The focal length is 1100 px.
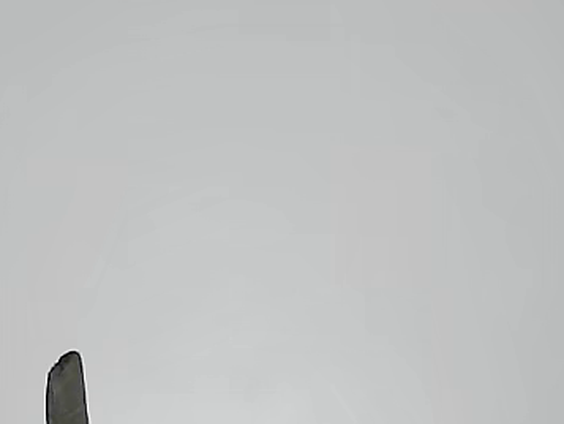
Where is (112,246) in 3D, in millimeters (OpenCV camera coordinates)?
(-49, 10, 313)

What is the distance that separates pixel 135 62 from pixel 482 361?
0.144 m

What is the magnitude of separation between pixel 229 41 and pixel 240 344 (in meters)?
0.105

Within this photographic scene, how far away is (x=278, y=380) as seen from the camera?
294 mm

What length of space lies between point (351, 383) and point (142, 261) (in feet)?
0.226

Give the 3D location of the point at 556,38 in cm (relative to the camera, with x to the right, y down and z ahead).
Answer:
(9.4, -6.0, 35.5)

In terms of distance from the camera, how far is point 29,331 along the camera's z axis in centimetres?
29.9

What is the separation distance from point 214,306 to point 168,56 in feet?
0.293

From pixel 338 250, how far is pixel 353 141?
0.038m

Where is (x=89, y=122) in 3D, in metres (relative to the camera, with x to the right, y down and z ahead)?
(-0.059, -0.028, 0.334)

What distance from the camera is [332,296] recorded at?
30.7cm

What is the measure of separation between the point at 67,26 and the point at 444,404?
174 millimetres

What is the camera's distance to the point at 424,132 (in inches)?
13.19

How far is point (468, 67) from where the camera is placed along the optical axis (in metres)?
0.348

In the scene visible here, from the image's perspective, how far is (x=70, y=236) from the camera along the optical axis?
314mm

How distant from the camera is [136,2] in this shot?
359 millimetres

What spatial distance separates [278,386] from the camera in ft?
0.963

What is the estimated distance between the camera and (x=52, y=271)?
1.012 ft
